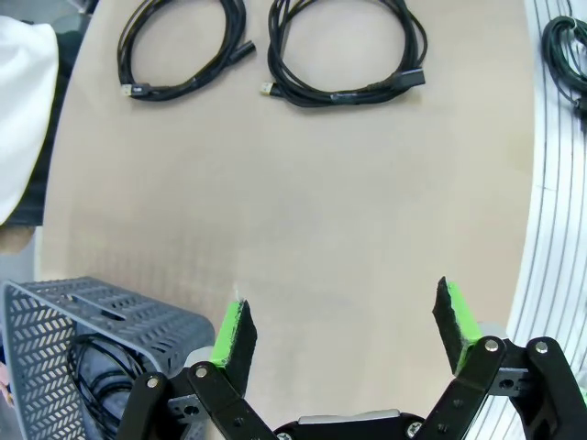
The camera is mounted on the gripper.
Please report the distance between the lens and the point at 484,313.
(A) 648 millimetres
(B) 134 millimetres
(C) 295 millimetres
C
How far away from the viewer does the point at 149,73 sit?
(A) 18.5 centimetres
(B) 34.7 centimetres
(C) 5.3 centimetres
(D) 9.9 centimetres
B
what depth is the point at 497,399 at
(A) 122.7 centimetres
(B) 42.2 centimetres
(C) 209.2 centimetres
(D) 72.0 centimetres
B
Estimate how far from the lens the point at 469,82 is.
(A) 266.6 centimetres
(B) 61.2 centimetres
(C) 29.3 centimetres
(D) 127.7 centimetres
C
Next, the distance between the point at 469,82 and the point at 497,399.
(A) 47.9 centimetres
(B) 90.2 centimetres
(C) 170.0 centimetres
A
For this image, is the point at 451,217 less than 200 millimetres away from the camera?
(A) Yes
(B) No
B
